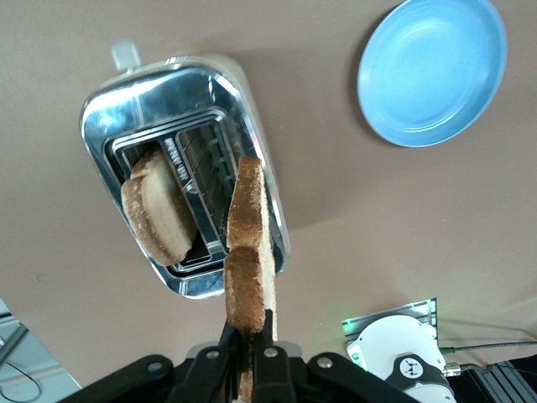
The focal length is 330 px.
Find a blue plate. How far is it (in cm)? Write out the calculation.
Location: (432, 70)
Endpoints: (357, 73), (503, 73)
Size in the image = 503 - 357 = 146 px
True size ≈ 20.2 cm
Depth = focal length · true size / size in the image = 330 · 20.2 / 146 = 45.7 cm
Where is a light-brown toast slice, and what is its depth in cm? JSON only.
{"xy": [249, 243], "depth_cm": 14.8}
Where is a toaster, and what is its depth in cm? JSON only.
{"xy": [252, 126], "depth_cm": 29.7}
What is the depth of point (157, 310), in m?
0.614
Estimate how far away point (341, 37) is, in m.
0.428
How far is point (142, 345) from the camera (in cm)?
65.4
